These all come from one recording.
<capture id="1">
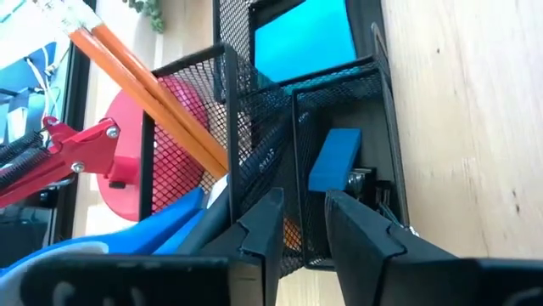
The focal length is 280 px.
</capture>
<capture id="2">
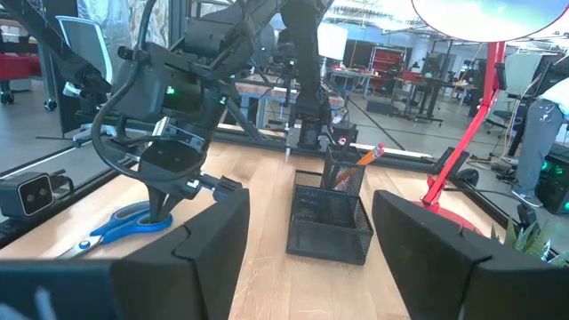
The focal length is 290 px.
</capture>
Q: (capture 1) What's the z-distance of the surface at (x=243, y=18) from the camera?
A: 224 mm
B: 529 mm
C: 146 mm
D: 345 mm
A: A
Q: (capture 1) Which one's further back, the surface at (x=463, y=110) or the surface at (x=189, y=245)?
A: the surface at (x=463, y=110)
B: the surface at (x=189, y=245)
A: A
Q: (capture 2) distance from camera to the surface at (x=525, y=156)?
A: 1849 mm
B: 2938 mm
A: B
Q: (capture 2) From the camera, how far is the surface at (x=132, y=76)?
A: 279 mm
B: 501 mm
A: A
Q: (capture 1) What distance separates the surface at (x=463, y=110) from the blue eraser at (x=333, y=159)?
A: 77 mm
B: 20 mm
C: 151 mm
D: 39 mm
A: A
